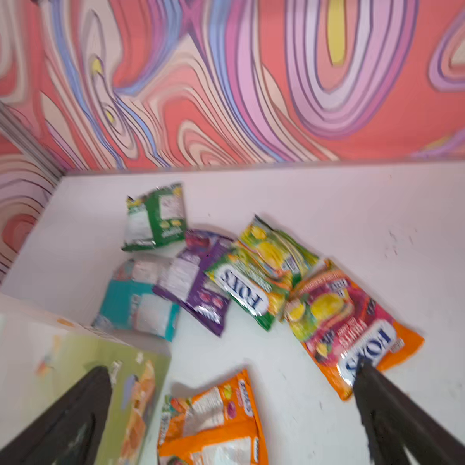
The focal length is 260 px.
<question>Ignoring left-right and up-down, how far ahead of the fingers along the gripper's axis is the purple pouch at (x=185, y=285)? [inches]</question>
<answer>11.5 in or so.</answer>
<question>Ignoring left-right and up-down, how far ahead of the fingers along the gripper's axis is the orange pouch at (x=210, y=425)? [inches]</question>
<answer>5.3 in or so.</answer>
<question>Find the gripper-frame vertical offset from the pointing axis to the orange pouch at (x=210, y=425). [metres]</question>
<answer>It's 0.272 m down in the gripper's frame.</answer>
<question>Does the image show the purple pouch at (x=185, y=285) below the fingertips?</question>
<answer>No.</answer>
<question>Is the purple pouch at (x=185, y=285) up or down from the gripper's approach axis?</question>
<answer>You'd move down.</answer>
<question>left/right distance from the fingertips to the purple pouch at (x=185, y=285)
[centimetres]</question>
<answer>About 7.9 cm to the left.</answer>
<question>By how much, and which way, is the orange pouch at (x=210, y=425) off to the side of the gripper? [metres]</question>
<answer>Probably 0.027 m to the left.</answer>
